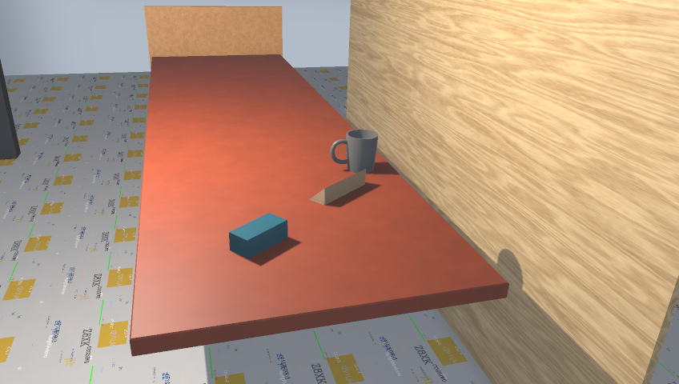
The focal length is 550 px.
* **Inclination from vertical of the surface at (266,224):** 90°
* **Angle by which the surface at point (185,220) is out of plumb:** 90°
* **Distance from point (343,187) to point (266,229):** 0.261 meters
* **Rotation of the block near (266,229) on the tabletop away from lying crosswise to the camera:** 53°
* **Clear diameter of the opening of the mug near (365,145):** 0.066 meters
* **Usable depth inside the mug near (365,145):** 0.081 meters
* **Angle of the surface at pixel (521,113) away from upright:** 0°
